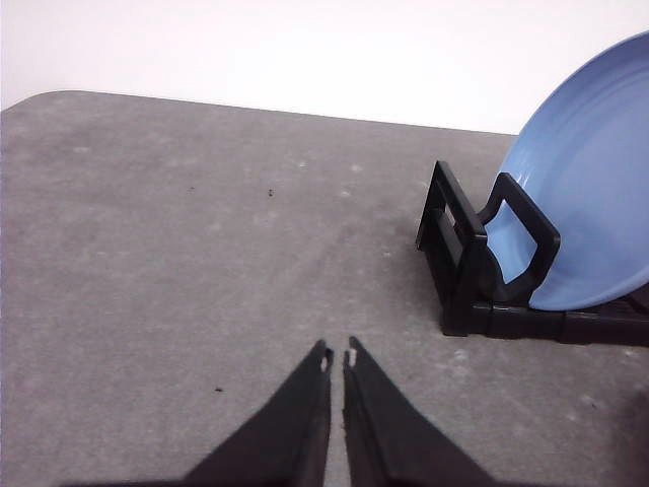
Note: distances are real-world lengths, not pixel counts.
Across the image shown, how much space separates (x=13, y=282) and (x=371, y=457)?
0.332m

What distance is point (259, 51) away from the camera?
0.670 metres

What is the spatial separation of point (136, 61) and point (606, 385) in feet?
2.296

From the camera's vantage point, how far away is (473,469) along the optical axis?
0.233ft

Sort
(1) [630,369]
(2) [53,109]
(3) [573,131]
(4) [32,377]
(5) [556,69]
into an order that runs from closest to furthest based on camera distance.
(4) [32,377] → (1) [630,369] → (3) [573,131] → (2) [53,109] → (5) [556,69]

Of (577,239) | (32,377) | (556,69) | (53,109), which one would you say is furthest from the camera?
(556,69)

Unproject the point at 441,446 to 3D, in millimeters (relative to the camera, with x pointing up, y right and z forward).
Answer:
(-34, 17, 76)

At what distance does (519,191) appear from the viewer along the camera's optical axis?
1.140 ft

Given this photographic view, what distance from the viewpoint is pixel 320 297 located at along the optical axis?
338 mm

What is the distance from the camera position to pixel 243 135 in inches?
24.07

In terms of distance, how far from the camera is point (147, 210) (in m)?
0.417

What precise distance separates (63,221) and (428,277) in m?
0.307

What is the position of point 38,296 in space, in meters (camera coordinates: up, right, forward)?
(-0.036, -0.199, 0.307)

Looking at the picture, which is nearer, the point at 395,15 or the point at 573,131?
the point at 573,131

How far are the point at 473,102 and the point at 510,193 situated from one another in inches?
15.72

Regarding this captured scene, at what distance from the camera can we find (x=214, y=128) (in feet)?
2.045

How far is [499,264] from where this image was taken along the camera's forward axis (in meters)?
0.365

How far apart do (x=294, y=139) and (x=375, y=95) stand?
0.548ft

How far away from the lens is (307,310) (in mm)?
324

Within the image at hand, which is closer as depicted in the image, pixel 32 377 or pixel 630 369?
pixel 32 377

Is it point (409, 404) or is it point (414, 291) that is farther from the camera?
point (414, 291)

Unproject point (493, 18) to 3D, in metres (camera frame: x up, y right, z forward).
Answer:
(0.315, 0.218, 0.650)

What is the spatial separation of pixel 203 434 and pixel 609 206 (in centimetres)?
29.5
